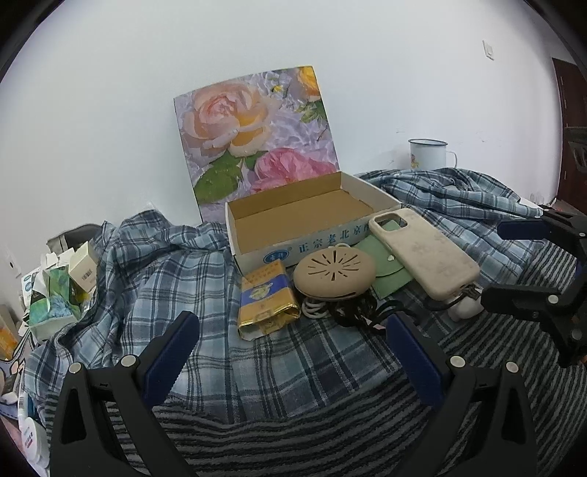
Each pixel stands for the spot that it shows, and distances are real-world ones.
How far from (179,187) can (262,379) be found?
0.432 metres

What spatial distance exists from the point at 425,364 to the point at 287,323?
0.134 meters

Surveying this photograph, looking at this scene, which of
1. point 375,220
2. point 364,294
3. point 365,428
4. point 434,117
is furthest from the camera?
point 434,117

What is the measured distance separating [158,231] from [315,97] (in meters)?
0.407

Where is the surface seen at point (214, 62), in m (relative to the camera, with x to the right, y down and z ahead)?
(-0.167, -0.388, 0.335)

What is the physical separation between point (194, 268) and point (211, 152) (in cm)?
22.3

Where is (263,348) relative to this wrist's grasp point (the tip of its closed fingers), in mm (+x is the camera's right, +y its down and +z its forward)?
(-25, 52, 47)

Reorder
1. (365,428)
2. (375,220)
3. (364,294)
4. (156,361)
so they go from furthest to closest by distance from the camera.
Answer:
(375,220) → (364,294) → (365,428) → (156,361)

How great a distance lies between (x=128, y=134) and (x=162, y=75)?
0.148 m

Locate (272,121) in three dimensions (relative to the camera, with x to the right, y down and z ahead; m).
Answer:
(-0.039, -0.240, 0.385)

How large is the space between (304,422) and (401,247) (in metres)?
0.192

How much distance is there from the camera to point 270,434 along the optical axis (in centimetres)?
10.3

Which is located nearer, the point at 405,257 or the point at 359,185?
the point at 405,257

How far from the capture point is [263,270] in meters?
0.244

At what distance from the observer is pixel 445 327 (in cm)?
15.8

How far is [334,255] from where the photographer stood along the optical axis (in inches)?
9.14

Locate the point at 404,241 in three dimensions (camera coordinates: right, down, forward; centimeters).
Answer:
(12.3, -0.6, 23.0)

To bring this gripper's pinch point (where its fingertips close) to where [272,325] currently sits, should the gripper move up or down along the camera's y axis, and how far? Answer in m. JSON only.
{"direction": "down", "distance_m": 0.033}

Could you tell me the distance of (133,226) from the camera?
13.22 inches

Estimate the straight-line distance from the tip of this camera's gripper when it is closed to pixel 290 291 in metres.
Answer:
0.064

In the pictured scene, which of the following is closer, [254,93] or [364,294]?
[364,294]

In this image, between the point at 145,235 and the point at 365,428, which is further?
the point at 145,235

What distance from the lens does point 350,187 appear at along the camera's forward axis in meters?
0.408

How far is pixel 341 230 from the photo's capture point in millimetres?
271

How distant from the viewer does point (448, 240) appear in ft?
0.696

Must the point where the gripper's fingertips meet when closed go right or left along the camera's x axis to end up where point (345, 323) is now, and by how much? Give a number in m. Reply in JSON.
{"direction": "right", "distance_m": 0.045}

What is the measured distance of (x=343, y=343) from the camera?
177mm
